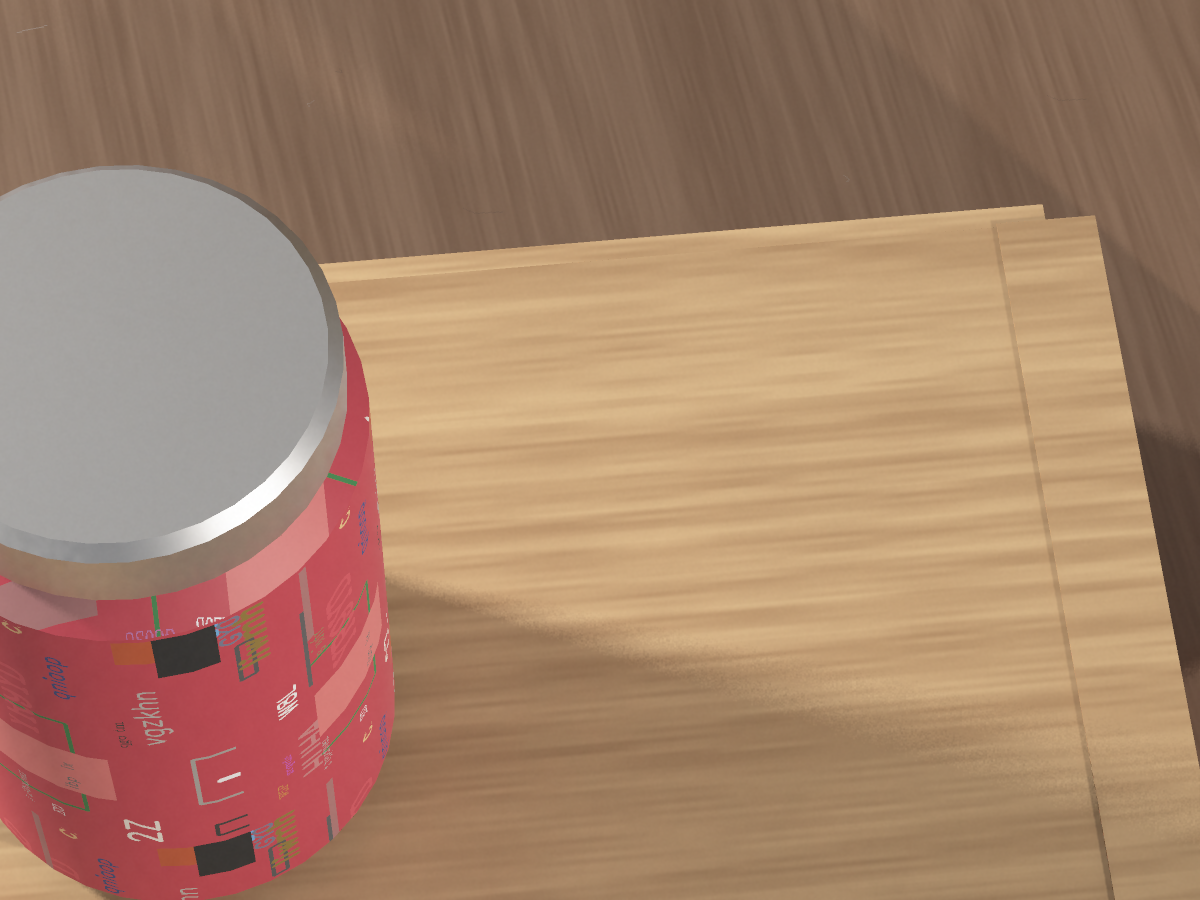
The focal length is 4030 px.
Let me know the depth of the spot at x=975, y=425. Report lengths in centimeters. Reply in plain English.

The distance between the lens and the spot at x=975, y=425 is 69.0 cm.

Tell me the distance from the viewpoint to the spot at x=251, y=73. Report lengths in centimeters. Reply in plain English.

The depth of the spot at x=251, y=73 is 102.3 cm.

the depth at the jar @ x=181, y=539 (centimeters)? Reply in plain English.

The jar @ x=181, y=539 is at a depth of 54.5 cm.

